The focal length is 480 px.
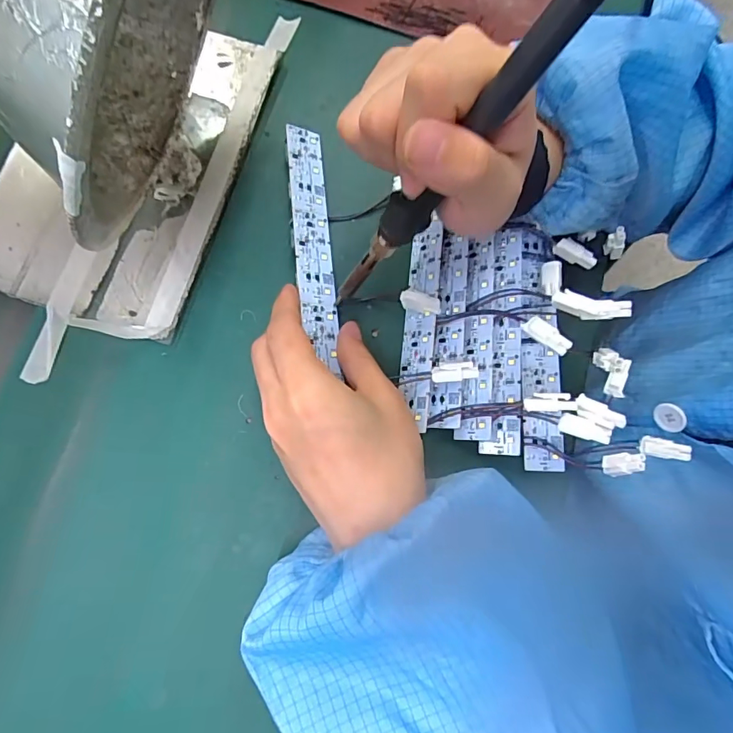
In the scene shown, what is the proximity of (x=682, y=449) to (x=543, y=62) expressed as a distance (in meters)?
0.222

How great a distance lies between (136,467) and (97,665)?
0.359 feet

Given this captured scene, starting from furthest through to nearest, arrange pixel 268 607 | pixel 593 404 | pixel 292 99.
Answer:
pixel 292 99, pixel 593 404, pixel 268 607

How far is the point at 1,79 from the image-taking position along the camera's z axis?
0.171 meters

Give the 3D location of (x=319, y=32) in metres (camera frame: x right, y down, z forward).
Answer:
(-0.034, -0.245, 0.349)

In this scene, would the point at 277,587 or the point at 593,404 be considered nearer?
the point at 277,587

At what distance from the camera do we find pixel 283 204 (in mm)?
311

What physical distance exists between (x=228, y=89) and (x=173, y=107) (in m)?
0.057

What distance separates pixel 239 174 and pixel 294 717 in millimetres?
309

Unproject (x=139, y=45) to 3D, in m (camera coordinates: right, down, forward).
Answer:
(-0.126, -0.178, 0.265)

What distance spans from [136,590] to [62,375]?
13.4cm

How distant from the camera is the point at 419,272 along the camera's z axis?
305mm

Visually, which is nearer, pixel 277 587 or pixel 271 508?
pixel 277 587

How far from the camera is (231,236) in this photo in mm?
308

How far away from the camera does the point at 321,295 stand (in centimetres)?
28.7

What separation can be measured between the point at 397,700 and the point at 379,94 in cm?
25.9

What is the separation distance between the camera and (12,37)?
16.0 cm

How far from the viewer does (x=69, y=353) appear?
0.941ft

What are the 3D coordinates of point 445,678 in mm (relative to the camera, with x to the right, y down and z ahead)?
(35, 138, 211)

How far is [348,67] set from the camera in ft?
1.129

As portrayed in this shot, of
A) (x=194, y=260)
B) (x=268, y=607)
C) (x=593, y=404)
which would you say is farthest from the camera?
(x=194, y=260)

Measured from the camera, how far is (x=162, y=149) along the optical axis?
28.9 cm

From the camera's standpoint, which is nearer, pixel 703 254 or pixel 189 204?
pixel 189 204
